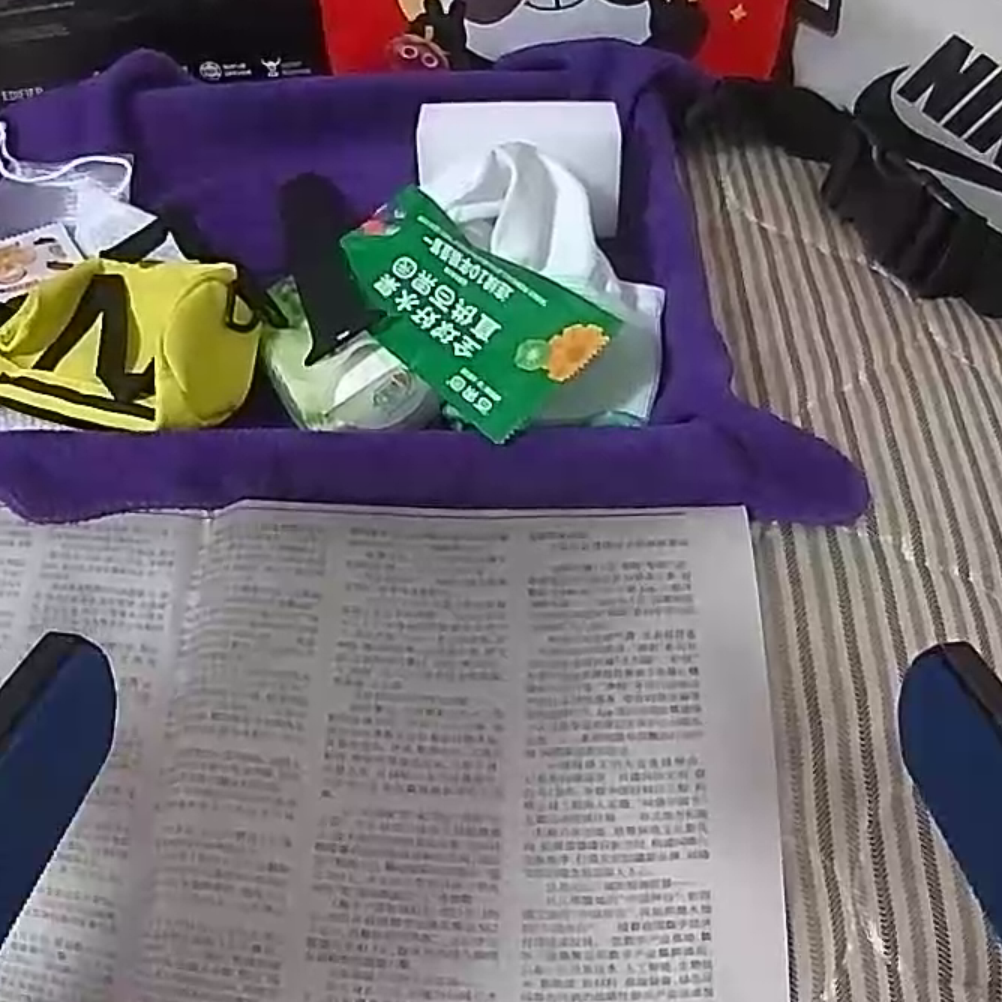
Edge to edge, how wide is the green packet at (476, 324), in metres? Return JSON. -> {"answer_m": 0.047}
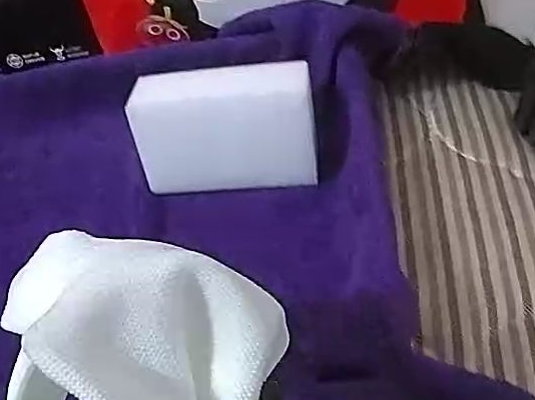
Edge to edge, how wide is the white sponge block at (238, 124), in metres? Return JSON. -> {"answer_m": 0.057}
